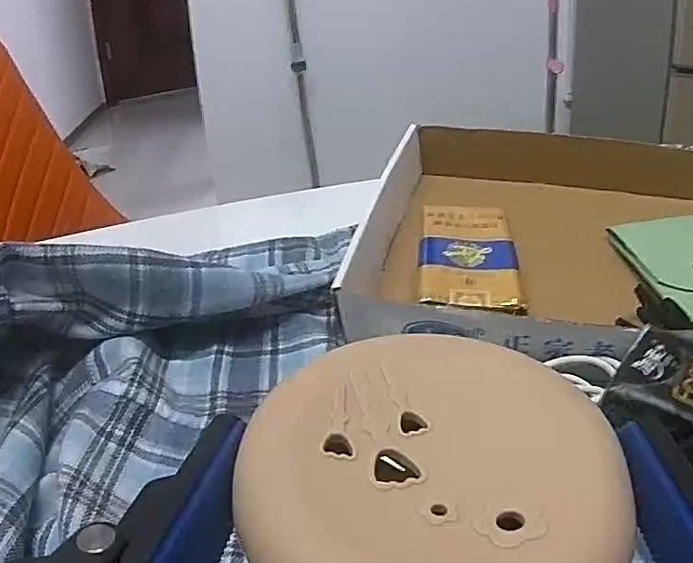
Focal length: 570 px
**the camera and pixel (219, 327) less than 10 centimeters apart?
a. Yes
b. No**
b. No

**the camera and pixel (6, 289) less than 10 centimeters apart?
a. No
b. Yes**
a. No

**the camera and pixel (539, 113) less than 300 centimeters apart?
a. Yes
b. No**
a. Yes

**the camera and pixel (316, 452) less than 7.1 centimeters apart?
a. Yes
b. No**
b. No

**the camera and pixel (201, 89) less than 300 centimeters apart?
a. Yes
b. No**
a. Yes

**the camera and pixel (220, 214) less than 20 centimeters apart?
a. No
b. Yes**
a. No

